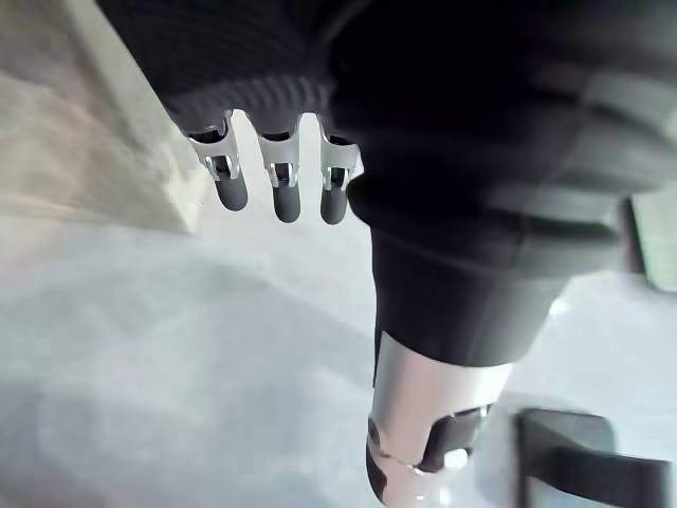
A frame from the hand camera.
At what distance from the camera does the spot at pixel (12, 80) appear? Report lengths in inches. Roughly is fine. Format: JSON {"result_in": 4}
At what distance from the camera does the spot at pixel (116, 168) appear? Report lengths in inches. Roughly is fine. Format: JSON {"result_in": 6}
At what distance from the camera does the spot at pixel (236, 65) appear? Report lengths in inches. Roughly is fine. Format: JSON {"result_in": 3}
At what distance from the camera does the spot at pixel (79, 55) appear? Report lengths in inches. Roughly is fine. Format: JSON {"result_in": 4}
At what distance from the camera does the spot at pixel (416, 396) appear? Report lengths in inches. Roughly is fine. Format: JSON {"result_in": 3}
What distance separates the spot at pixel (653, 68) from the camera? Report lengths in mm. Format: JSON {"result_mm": 40}
